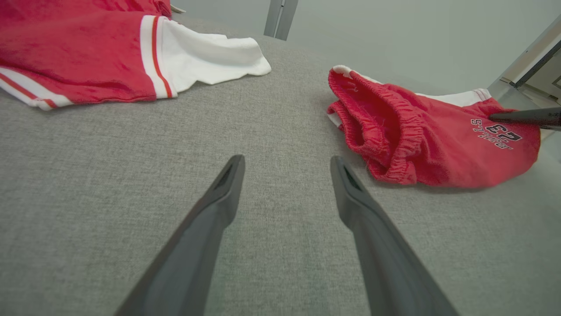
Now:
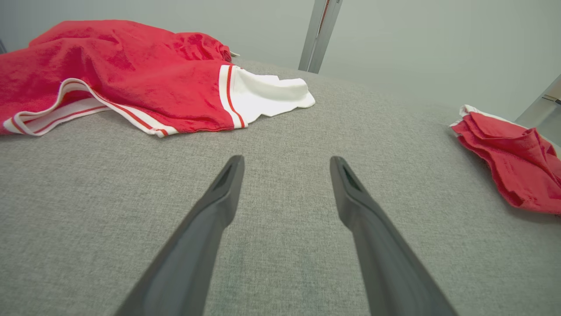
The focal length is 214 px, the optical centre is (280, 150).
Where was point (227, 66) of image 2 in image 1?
[152, 17]
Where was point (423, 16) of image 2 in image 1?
out of view
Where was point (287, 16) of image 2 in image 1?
out of view
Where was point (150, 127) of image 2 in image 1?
[34, 96]
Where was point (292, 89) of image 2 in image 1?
[241, 51]
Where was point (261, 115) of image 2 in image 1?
[197, 82]
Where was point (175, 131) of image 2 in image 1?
[68, 101]
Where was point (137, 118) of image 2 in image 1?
[14, 84]
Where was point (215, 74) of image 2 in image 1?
[136, 27]
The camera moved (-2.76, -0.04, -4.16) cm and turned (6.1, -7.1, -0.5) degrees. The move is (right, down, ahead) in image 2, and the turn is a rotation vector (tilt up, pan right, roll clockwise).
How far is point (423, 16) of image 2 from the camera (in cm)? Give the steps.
Same point in image 1: out of view, so can't triangulate
Depth ≈ 63.5 cm
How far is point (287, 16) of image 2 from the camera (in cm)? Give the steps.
Same point in image 1: out of view, so can't triangulate
Depth ≈ 63.9 cm
